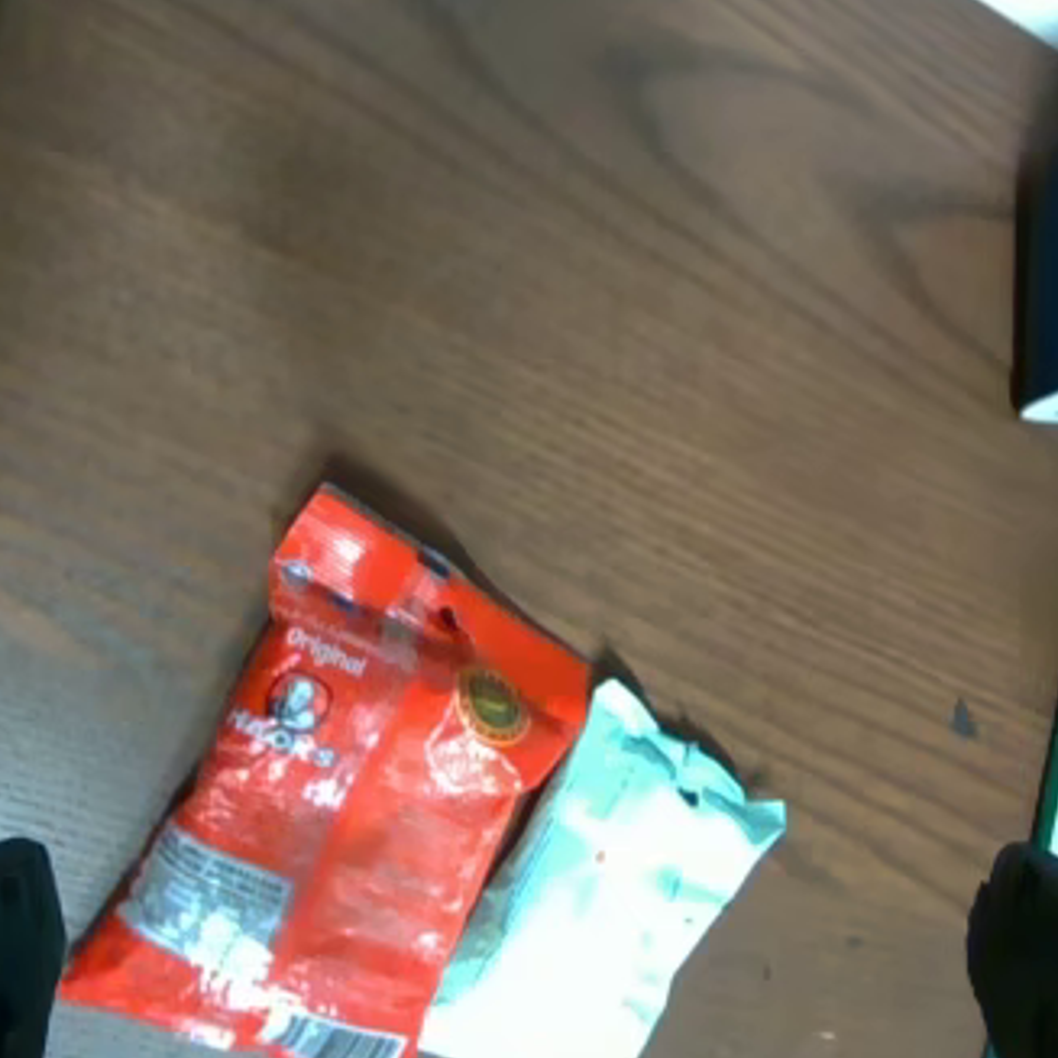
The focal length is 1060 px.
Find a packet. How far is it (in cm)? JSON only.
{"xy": [276, 936], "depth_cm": 29.7}
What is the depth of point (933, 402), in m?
0.410
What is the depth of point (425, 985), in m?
0.314
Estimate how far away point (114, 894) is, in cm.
31.6
